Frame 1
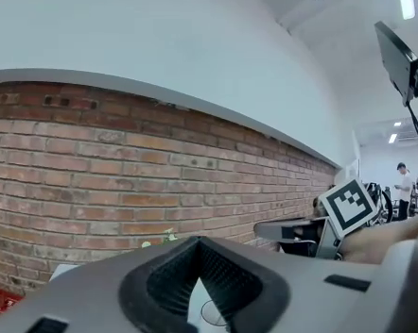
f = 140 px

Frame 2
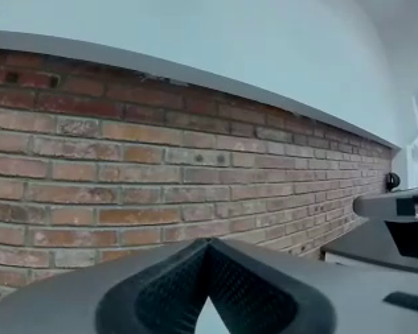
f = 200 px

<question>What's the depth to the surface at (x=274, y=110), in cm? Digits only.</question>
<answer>81.5</answer>
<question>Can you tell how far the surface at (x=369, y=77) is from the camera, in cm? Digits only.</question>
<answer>126.6</answer>
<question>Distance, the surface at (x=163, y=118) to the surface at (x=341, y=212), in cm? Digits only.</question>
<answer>119.1</answer>
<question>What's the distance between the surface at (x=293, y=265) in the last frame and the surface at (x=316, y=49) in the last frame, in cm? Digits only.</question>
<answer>107.1</answer>
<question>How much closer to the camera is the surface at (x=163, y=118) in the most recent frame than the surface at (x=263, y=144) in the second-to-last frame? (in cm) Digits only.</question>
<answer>33.2</answer>
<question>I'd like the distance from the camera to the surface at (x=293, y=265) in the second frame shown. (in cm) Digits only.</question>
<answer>8.2</answer>
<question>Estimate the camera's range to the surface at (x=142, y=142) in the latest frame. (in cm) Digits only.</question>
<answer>54.0</answer>
